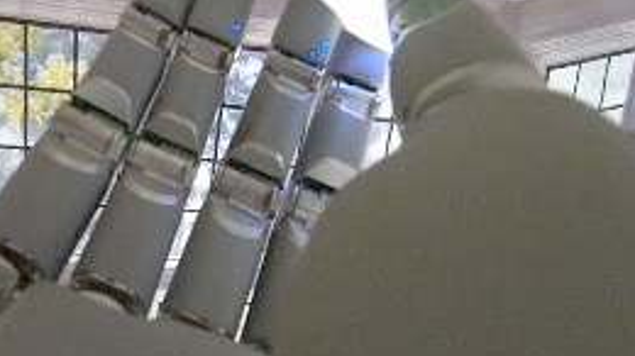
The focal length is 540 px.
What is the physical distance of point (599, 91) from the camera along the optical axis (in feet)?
2.887

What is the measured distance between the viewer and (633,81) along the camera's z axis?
2.959ft

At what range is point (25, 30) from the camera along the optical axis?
55.1 centimetres

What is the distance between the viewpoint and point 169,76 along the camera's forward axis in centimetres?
11.4

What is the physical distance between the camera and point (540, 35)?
81.0 cm

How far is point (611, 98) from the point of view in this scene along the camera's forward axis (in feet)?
2.931

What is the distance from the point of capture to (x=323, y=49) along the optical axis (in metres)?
0.129

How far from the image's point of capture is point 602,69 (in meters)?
0.871

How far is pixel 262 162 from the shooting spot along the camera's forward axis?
0.115m
